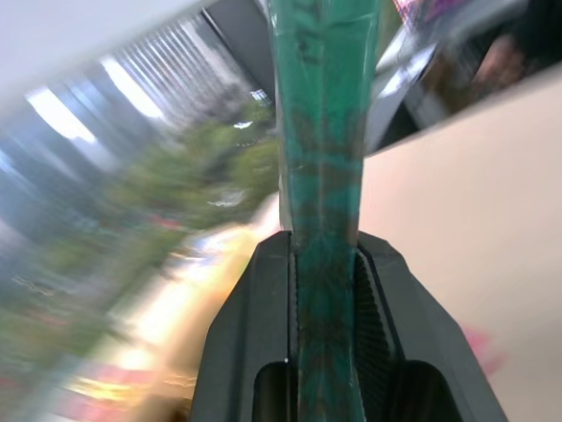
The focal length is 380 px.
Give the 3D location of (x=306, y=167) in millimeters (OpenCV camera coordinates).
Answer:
(5, -8, 73)

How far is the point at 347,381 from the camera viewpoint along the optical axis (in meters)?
0.09

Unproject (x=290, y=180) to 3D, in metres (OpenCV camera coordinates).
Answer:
(0.002, -0.006, 0.075)

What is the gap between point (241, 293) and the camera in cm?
7.2

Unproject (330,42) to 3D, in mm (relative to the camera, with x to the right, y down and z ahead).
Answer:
(9, -30, 66)

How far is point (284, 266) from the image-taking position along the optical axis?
76 millimetres

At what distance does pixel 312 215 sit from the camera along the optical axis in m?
0.07

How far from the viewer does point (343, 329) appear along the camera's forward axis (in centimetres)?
8.2

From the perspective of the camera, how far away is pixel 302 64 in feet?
0.23

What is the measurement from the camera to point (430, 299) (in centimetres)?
6.8

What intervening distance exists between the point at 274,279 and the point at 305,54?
4.2cm

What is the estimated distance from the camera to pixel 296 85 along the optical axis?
7.0 cm

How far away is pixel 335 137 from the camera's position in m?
0.07

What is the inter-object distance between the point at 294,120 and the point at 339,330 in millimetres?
46

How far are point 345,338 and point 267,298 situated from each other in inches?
0.98
